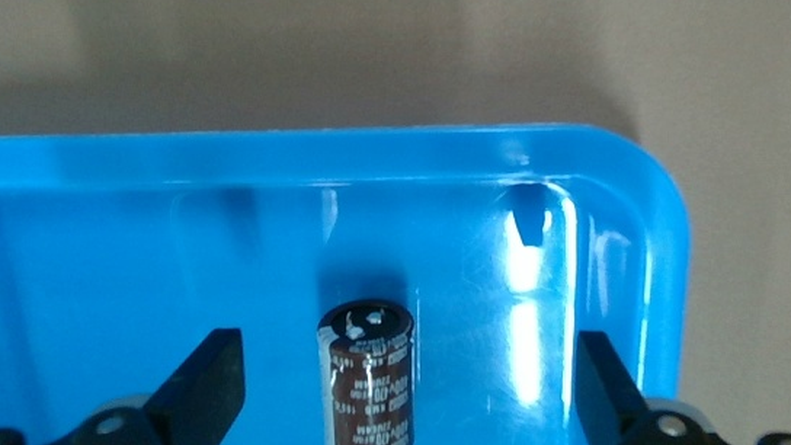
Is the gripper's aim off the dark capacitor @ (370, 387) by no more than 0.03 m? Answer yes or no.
yes
